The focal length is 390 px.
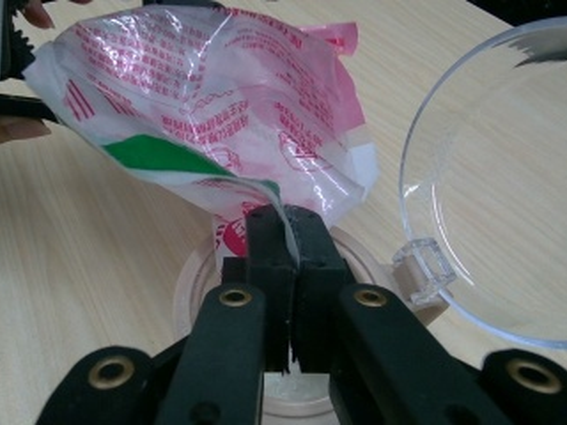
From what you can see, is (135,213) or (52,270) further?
(135,213)

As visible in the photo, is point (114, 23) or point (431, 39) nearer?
point (114, 23)

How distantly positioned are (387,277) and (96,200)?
202 millimetres

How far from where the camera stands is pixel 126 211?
25.4 cm

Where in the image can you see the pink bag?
(217, 107)

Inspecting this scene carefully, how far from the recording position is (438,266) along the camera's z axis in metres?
0.138

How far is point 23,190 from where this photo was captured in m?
0.252

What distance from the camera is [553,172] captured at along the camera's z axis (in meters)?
0.327

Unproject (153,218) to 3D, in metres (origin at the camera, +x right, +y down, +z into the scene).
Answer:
(-0.088, 0.004, 0.253)

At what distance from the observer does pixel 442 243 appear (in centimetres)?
14.0

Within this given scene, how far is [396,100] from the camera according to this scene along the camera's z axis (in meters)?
0.359

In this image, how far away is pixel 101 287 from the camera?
22.0cm

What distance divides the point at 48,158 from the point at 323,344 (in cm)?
27.3

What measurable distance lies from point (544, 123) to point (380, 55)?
0.159 meters

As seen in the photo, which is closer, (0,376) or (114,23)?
(114,23)

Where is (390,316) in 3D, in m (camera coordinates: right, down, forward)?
(0.019, 0.018, 0.069)

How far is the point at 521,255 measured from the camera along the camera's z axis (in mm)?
275
